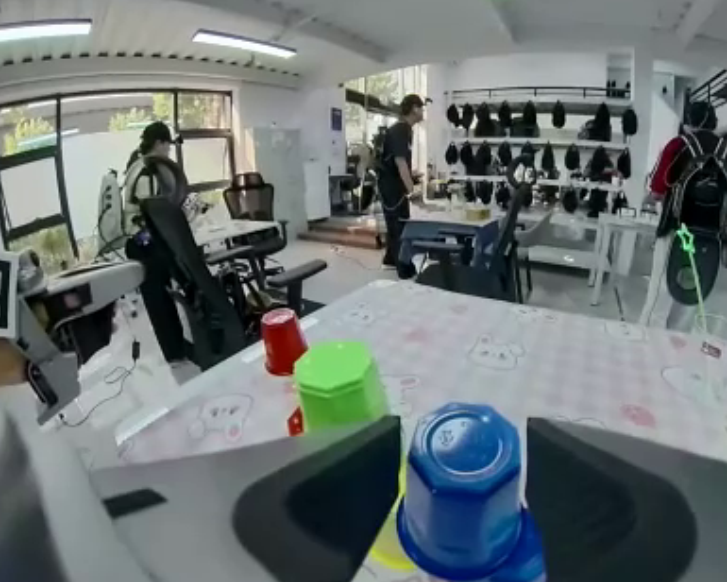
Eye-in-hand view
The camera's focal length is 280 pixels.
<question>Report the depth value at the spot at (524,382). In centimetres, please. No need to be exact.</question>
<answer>32</answer>
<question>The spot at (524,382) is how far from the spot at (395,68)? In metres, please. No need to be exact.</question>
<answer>4.69</answer>
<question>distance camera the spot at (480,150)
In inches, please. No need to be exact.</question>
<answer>104</answer>
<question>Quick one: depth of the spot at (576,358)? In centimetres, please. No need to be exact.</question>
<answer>34</answer>
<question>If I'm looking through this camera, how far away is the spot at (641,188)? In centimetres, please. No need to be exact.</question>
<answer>188</answer>
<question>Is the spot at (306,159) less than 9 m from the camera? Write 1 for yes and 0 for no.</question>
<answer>1</answer>
